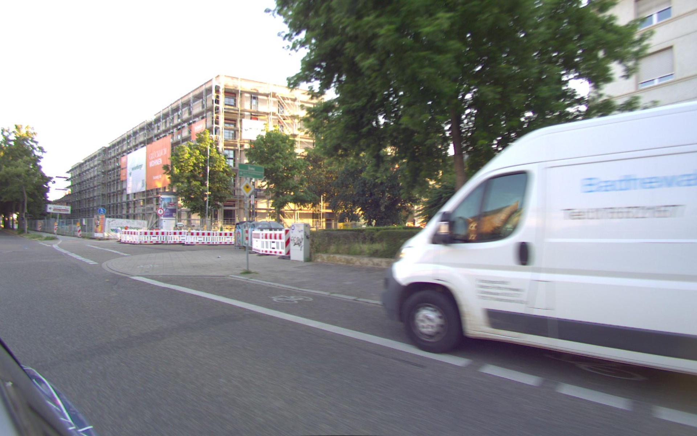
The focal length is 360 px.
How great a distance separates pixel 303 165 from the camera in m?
24.6

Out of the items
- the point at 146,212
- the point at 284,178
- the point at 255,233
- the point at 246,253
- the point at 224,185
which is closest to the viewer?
the point at 255,233

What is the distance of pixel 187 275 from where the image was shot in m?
10.4

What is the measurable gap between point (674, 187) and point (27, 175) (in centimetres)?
7420

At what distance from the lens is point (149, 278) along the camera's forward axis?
9.80 metres

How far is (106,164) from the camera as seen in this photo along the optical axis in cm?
6523

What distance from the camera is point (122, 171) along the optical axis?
6232 centimetres

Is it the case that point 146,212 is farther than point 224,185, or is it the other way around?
point 146,212

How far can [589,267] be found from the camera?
3108 mm

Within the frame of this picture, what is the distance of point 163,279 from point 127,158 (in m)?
56.0

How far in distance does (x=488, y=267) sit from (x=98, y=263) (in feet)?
47.4

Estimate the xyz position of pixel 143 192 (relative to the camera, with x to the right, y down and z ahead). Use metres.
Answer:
(-27.84, -3.35, 50.50)

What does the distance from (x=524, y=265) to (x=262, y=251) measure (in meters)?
13.8

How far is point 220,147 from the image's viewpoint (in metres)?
37.4

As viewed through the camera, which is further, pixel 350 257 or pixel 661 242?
pixel 350 257

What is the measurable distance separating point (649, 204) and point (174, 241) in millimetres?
30610

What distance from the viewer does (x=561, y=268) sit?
10.6 ft

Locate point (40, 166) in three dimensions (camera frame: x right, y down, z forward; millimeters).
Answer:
(-51478, -8314, 61527)

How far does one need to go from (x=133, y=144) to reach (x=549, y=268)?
66.6 metres

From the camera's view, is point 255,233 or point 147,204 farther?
point 147,204

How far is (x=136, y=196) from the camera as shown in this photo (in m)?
56.6

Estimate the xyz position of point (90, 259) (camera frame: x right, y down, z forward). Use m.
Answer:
(-10.77, 1.76, 15.45)

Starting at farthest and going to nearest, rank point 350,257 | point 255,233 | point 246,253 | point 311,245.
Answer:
point 246,253
point 255,233
point 311,245
point 350,257
